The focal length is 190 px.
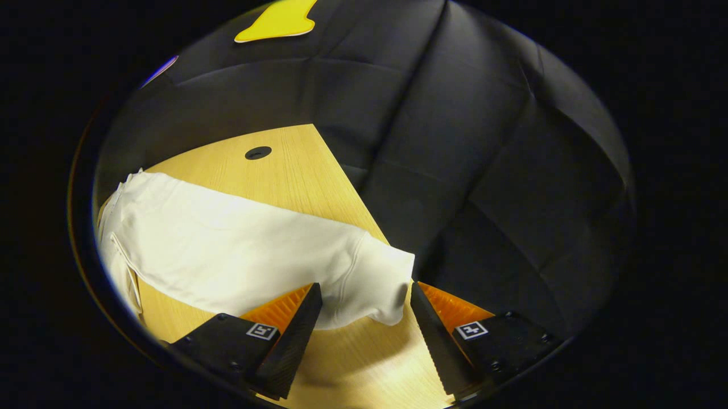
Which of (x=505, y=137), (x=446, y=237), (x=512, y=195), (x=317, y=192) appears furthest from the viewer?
(x=446, y=237)

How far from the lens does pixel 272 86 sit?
0.258m

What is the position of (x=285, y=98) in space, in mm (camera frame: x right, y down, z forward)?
(-177, -279, 304)

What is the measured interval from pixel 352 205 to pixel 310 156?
0.142 m

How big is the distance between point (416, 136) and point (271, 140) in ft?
1.031

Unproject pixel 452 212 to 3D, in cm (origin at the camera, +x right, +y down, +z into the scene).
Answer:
(21.8, 0.8, 42.1)

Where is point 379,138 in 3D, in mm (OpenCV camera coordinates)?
(35, -210, 441)

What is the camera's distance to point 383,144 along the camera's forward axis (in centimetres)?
42.8

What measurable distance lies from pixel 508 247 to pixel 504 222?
6.7 cm

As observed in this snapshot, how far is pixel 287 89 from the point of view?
284 mm

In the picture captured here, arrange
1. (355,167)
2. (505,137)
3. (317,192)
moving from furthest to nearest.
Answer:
(355,167), (505,137), (317,192)

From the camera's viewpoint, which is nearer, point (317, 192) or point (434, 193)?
point (317, 192)

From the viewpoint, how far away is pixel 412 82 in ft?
0.966

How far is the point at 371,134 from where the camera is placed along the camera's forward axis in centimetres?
43.2

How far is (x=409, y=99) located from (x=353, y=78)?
0.138 metres

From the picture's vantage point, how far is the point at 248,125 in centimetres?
32.3

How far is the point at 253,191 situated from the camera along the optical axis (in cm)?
21.0

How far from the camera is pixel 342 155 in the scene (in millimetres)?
488

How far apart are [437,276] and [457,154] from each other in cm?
35.8

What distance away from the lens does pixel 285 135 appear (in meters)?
0.341

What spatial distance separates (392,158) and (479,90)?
284 mm

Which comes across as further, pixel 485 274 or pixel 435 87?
pixel 485 274
